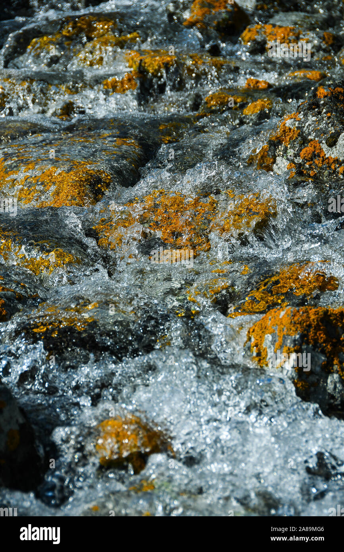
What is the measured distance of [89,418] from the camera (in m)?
2.88

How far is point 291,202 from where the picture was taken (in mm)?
4848

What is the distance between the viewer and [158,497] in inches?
95.7

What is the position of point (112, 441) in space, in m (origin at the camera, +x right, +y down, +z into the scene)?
(-0.36, 1.01, 2.63)

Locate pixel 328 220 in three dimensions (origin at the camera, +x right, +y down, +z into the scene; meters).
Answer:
(1.73, -0.61, 4.79)

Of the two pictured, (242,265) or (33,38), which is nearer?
(242,265)

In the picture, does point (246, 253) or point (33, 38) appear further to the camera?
point (33, 38)

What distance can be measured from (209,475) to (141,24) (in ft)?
36.6

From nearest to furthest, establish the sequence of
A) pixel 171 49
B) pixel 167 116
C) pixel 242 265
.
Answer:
pixel 242 265
pixel 167 116
pixel 171 49

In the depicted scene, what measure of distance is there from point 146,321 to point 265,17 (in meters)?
10.6

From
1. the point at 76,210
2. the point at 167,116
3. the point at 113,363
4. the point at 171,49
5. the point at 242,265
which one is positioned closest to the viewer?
the point at 113,363

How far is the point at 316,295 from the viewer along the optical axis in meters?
3.53

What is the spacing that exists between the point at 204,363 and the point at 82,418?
3.15 feet

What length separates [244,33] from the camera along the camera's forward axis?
1043cm

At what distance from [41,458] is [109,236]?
8.99 feet

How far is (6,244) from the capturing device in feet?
15.1

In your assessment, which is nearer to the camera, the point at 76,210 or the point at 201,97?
the point at 76,210

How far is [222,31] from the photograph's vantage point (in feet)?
34.4

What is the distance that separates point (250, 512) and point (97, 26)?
11.3 meters

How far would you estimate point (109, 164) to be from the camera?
5.87 meters

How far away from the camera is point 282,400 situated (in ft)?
9.65

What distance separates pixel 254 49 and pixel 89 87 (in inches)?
157

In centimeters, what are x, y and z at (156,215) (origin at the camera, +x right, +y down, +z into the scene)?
(-18, -69, 498)
